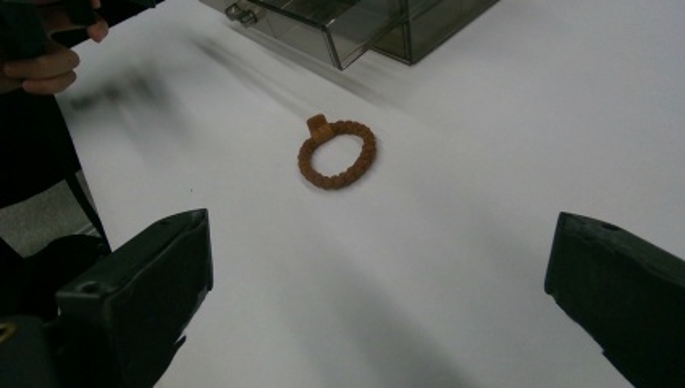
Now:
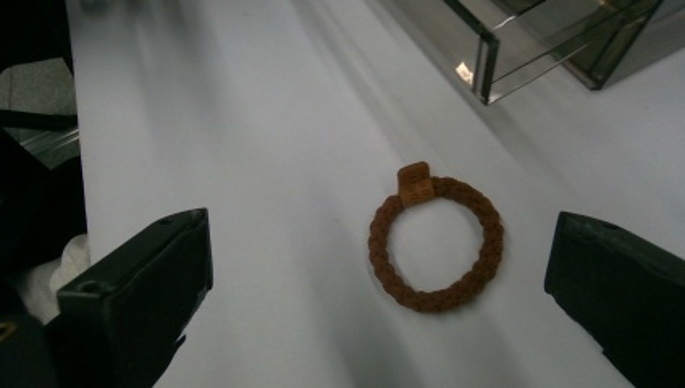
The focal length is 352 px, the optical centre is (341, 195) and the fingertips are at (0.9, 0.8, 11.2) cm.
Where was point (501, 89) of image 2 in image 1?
[347, 61]
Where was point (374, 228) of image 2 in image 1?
[300, 157]
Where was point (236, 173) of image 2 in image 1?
[208, 162]
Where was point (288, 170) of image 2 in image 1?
[242, 149]
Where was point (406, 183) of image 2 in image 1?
[314, 128]
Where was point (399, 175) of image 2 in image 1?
[308, 123]
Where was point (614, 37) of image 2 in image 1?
[403, 33]
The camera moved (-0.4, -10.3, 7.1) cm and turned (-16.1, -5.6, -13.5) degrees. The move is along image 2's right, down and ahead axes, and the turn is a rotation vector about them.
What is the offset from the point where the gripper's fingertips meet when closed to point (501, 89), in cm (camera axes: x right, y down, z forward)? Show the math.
Match in image 1: (347, 61)
Lens distortion: small
Corrected for the turn = (347, 61) rotated by (16.1, 5.6, 13.5) degrees = (435, -60)
Shift in y = -60 - 89 = -149 px
Pixels from centre = -60 - 195 = -255 px
Depth = (focal length * move down - pixels from centre * move ahead) / shift = (352 * (-10.3) - (-255) * 7.1) / (-149) = (-3625.6 - (-1810.5)) / (-149) = -1815.1 / (-149) = 12.2 cm
Right of the camera = (x - centre x) * depth / focal length = (501 - 341) * 12.2 / 352 = 5.5 cm
Down from the camera = (y - centre y) * depth / focal length = (89 - 195) * 12.2 / 352 = -3.7 cm
Offset = (right, down, depth) - fingertips = (5.5, -3.7, 12.2) - (0.9, 0.8, 11.2) = (4.6, -4.5, 1.0) cm
If I closed now, would that point be between the fingertips? no
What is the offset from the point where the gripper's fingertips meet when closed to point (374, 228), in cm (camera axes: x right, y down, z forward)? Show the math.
Match in image 1: (300, 157)
Lens distortion: small
Corrected for the turn = (300, 157) rotated by (16.1, 5.6, 13.5) degrees = (356, 47)
Shift in y = 47 - 228 = -181 px
Pixels from centre = 47 - 195 = -148 px
Depth = (focal length * move down - pixels from centre * move ahead) / shift = (352 * (-10.3) - (-148) * 7.1) / (-181) = (-3625.6 - (-1050.8)) / (-181) = -2574.8 / (-181) = 14.2 cm
Right of the camera = (x - centre x) * depth / focal length = (374 - 341) * 14.2 / 352 = 1.3 cm
Down from the camera = (y - centre y) * depth / focal length = (228 - 195) * 14.2 / 352 = 1.3 cm
Offset = (right, down, depth) - fingertips = (1.3, 1.3, 14.2) - (0.9, 0.8, 11.2) = (0.4, 0.5, 3.0) cm
If I closed now, would that point be between the fingertips? no
